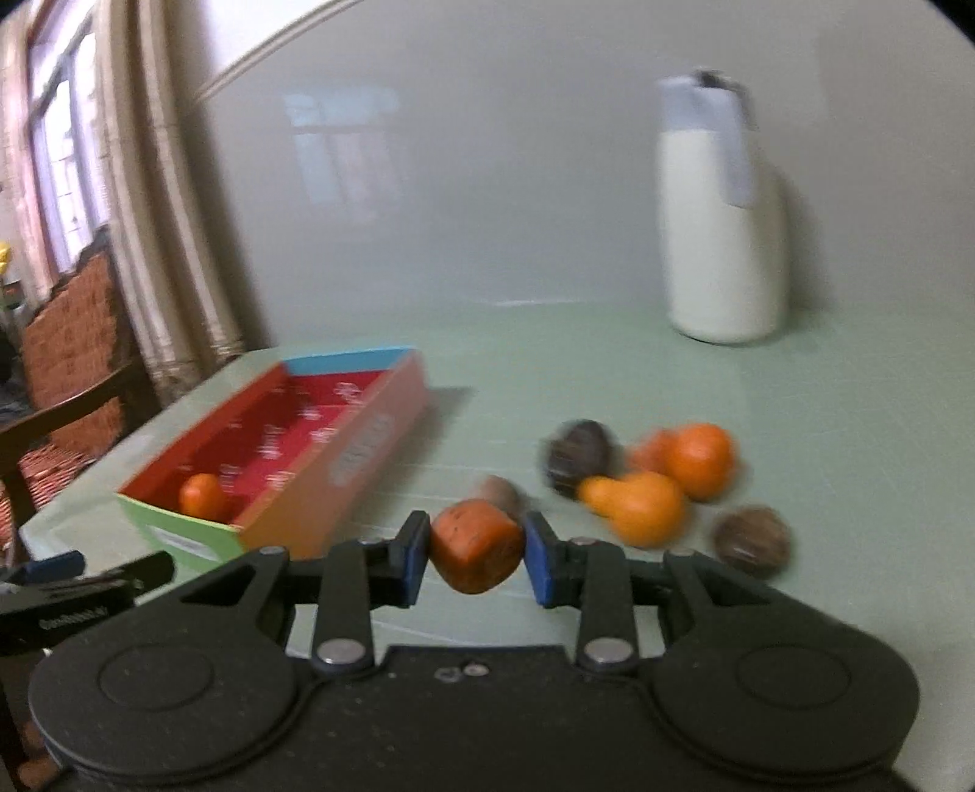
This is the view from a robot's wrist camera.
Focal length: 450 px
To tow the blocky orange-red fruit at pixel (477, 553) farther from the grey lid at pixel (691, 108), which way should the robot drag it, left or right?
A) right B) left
B

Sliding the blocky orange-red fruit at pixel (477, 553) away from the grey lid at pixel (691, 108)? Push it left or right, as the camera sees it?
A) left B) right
A

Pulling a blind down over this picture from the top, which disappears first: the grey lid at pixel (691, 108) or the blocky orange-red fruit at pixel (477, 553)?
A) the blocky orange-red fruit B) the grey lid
B

